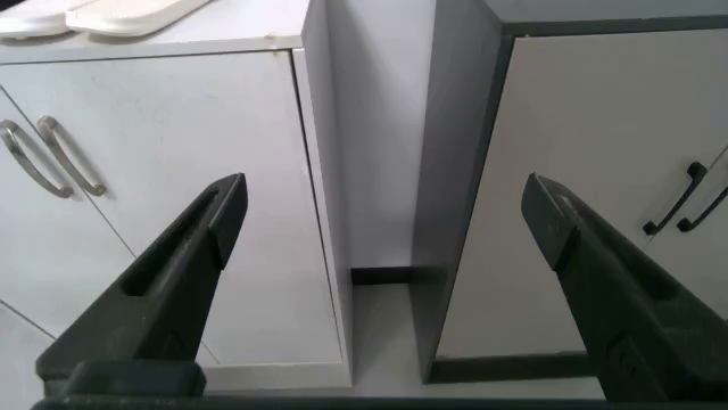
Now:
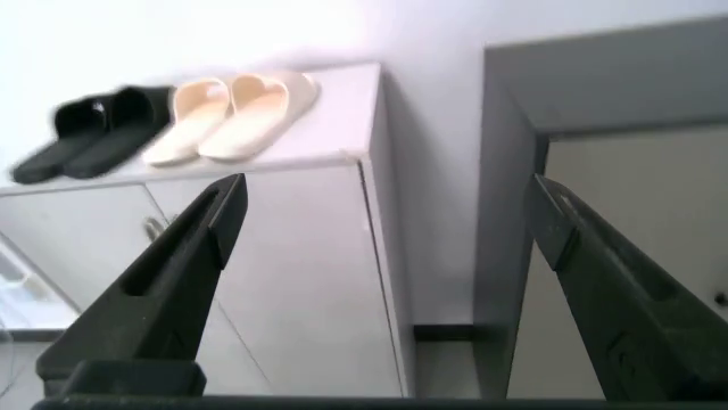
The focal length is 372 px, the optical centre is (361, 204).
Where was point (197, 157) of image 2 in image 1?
[67, 31]
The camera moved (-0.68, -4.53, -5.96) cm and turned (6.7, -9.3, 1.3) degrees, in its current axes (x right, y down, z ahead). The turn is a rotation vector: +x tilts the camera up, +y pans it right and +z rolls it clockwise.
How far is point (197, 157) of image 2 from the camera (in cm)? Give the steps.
Match in image 1: (67, 31)
Lens distortion: small
With the camera's turn undone = (67, 31) rotated by (-6.7, 9.3, -1.3) degrees = (161, 101)
Disparity in y = 101 - 157 = -56 px
Pixels from centre = 101 - 204 = -103 px
Depth = (focal length * move down - pixels from centre * move ahead) / disparity = (372 * (-4.53) - (-103) * (-5.96)) / (-56) = (-1685.16 - 613.88) / (-56) = -2299.04 / (-56) = 41.1 cm
